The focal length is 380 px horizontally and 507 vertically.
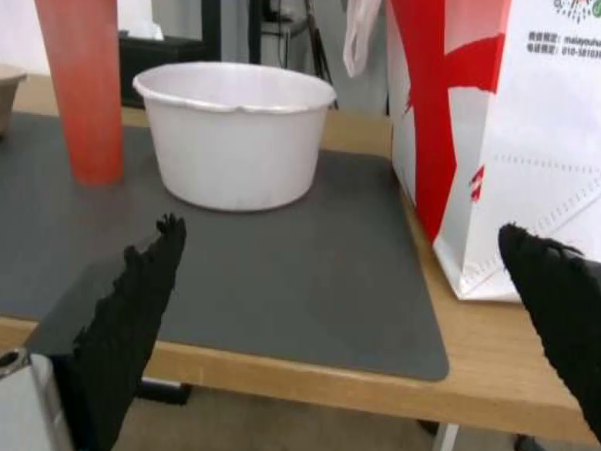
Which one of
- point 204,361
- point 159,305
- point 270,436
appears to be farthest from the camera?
point 270,436

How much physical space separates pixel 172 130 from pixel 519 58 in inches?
12.28

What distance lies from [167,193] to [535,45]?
37.8 cm

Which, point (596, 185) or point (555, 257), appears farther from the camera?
point (596, 185)

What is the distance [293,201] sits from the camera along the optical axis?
1.472 ft

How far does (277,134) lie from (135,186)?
0.631 feet

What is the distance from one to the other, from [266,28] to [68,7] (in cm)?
164.6

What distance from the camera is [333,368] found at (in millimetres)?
251

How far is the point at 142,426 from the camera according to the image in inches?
45.47

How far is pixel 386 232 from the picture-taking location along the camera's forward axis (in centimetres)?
40.2

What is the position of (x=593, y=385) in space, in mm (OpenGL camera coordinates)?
(67, -27, -83)

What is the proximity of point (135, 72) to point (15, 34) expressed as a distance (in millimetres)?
440

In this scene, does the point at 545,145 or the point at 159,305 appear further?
the point at 545,145

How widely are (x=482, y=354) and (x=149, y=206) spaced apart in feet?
1.131

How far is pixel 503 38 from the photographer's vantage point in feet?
0.817

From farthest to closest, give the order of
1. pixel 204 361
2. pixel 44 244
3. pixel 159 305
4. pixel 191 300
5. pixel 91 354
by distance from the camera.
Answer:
pixel 44 244 → pixel 191 300 → pixel 204 361 → pixel 159 305 → pixel 91 354

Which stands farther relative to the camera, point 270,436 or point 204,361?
point 270,436

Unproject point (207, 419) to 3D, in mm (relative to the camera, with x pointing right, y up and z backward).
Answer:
(-296, -464, -1188)

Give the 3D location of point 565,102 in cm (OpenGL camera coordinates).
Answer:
(18.5, 6.5, -25.6)

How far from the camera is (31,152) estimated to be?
1.692ft

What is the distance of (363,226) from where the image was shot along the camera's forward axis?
1.343ft

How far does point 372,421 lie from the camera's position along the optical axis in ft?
4.038

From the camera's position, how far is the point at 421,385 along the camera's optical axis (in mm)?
244
